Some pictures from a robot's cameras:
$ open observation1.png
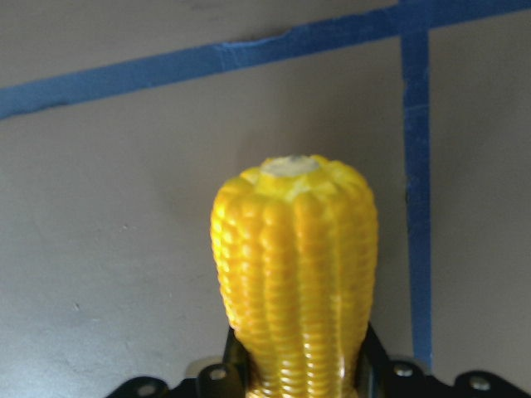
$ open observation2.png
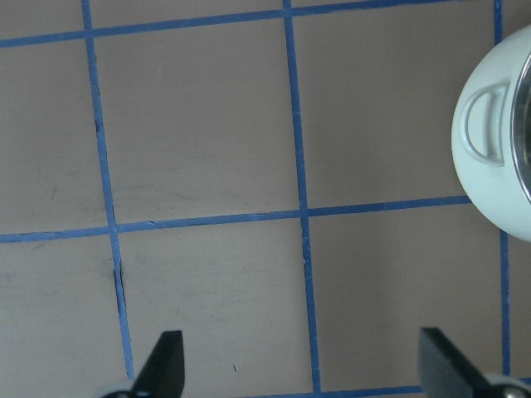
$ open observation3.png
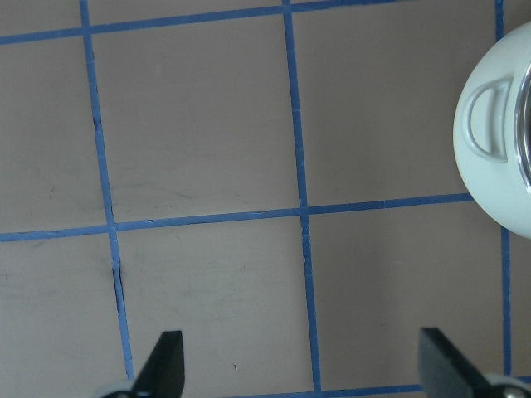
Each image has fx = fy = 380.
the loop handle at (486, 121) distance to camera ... 34.8cm.
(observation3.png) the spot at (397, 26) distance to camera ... 44.5cm.
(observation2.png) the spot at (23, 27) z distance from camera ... 46.3cm.
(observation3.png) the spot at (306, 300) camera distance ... 47.9cm.
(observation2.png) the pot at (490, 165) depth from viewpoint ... 34.3cm.
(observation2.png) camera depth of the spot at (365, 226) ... 47.1cm.
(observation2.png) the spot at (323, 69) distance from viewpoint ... 45.6cm.
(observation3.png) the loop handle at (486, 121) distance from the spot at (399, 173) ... 12.6cm.
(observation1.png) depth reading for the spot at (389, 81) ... 13.8cm.
